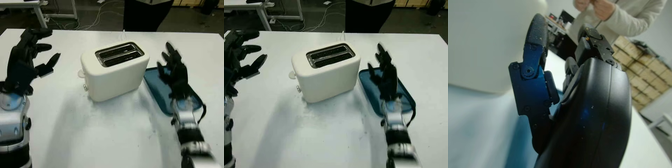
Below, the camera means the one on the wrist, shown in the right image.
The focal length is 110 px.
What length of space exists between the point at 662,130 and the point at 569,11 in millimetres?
4731

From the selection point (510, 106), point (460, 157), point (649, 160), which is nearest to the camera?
point (460, 157)

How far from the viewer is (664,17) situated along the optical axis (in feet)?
8.637

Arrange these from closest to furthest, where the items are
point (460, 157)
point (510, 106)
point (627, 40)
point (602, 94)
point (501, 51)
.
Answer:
point (602, 94) < point (460, 157) < point (501, 51) < point (510, 106) < point (627, 40)

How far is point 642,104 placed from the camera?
313.9 cm

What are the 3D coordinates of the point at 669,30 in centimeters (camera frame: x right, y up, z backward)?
(304.7, 138.2, -269.2)

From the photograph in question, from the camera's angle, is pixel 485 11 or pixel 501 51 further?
pixel 501 51

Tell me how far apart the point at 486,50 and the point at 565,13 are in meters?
3.988

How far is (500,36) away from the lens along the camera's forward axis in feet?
0.451

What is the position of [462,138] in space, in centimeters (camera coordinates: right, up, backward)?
(-11.2, -6.7, -12.2)

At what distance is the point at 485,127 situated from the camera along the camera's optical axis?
14.4 centimetres

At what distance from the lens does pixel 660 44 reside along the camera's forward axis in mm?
2837

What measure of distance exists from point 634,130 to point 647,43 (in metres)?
3.618

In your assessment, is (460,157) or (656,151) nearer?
(460,157)

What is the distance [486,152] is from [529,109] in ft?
0.349

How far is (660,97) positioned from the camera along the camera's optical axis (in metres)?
2.937

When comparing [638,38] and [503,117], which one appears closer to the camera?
[503,117]

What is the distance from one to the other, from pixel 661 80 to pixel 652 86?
0.253 meters

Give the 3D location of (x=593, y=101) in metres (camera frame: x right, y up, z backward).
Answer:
(0.021, -0.011, -0.058)

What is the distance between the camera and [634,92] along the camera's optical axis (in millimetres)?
3086

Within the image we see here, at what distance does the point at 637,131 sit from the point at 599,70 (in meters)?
0.481

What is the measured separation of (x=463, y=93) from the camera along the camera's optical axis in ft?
0.529

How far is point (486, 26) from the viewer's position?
0.128 metres
